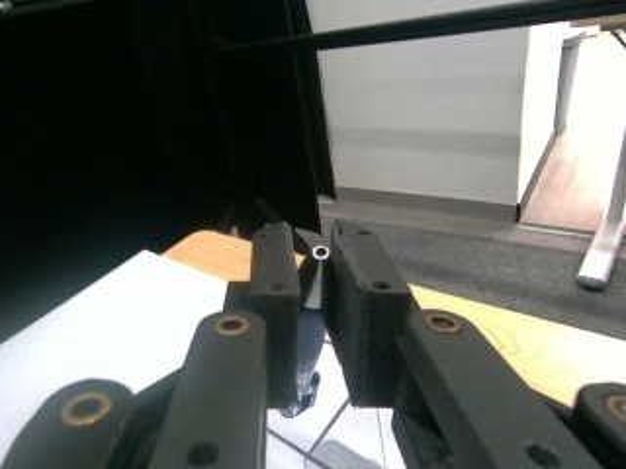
(1) Let me check the distance from the spot at pixel <572, 135> to the pen at <315, 268>. A rough figure will do.
Solution: ~2.5m
(2) Which one is less deep in the scene, the spot at pixel <493, 100> or the pen at <315, 268>?
Solution: The pen at <315, 268>
(3) Which one's further back, the spot at pixel <102, 368> or the spot at pixel <325, 83>?
Solution: The spot at pixel <325, 83>
